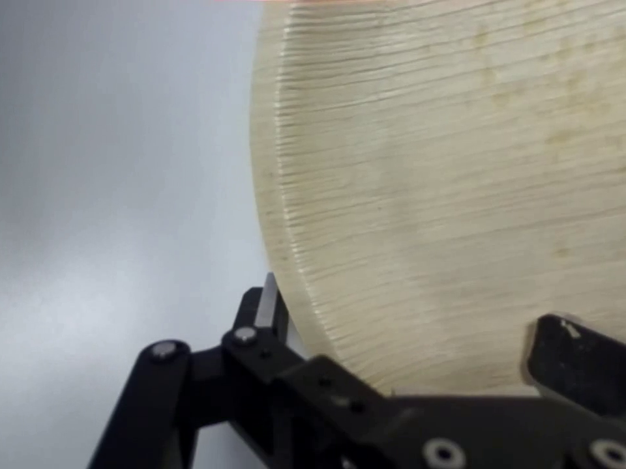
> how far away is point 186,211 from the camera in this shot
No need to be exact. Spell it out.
One hundred seventy-seven millimetres.
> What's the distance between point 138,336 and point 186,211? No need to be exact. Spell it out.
Sixty-one millimetres.
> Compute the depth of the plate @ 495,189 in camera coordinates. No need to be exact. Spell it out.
One hundred forty-eight millimetres.
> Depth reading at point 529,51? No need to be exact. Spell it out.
One hundred thirty-six millimetres.
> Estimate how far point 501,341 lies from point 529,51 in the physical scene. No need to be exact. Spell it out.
Ninety-six millimetres.
